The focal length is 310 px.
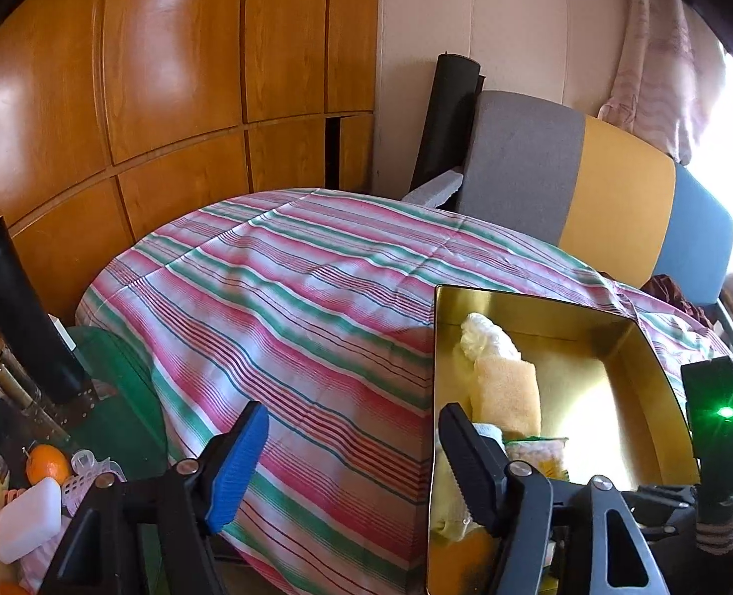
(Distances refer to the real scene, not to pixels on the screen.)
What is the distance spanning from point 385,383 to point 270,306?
15.8 cm

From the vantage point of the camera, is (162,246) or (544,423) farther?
(162,246)

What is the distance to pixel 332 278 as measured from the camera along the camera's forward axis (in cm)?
39.0

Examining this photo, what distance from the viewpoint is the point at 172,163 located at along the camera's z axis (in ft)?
1.79

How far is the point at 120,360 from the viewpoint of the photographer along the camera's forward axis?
0.841 feet

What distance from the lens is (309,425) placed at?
0.731ft

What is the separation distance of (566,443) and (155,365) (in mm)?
365

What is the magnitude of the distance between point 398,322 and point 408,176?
47.03 inches

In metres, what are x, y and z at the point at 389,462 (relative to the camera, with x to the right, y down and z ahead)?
(0.018, 0.121, 0.202)

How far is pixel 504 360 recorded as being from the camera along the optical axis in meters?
0.24

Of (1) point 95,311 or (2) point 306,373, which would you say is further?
(1) point 95,311

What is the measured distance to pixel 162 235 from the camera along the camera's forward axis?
50.3 cm

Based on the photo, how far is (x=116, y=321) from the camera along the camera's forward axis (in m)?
0.29

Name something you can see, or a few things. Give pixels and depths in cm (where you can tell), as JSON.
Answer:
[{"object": "striped bed cover", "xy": [280, 294], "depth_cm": 35.6}, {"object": "white soap-like block", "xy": [26, 518]}]

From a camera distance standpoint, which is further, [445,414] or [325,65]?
[325,65]

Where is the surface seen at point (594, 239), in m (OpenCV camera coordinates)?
(0.745, -0.208, 0.787)

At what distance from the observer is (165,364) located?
0.817 feet

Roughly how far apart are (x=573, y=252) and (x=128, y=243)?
124.5cm
